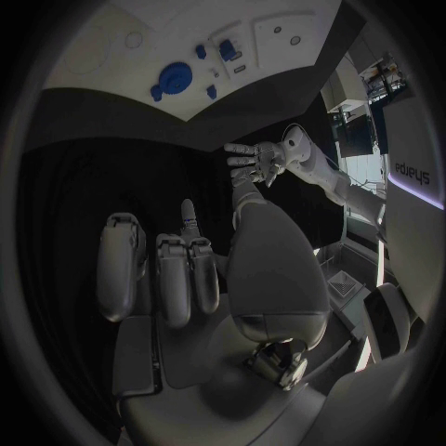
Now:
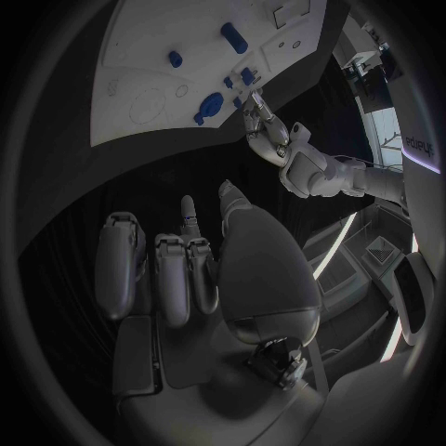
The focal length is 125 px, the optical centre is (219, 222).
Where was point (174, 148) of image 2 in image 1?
[125, 128]
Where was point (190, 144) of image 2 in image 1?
[149, 132]
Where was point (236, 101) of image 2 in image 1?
[210, 90]
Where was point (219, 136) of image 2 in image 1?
[187, 135]
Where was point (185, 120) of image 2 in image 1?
[137, 88]
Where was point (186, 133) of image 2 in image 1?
[141, 112]
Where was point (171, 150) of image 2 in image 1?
[122, 130]
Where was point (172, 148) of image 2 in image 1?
[123, 127]
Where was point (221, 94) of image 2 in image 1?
[190, 67]
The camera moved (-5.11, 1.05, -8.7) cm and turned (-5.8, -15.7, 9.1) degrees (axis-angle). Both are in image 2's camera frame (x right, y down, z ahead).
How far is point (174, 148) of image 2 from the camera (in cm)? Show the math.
Match in image 1: (125, 128)
Lens distortion: too large to triangulate
Depth ~ 35.0 cm
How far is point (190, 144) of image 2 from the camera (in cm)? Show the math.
Match in image 1: (149, 132)
Lens distortion: too large to triangulate
Depth ~ 41.2 cm
